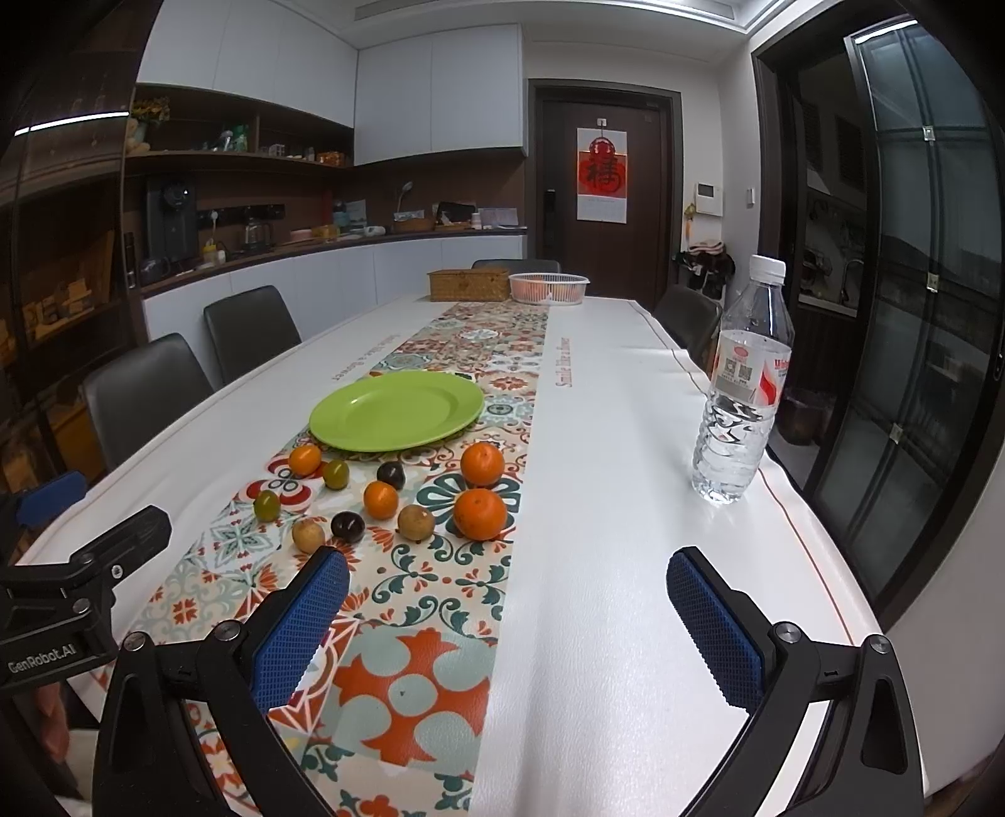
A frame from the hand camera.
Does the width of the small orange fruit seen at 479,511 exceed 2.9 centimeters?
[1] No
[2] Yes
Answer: [2]
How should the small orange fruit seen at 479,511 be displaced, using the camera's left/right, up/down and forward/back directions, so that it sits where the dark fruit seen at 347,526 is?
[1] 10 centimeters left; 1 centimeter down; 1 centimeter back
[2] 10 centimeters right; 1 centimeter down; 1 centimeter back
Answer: [1]
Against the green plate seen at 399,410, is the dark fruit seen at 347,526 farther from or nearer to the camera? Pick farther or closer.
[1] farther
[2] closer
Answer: [2]
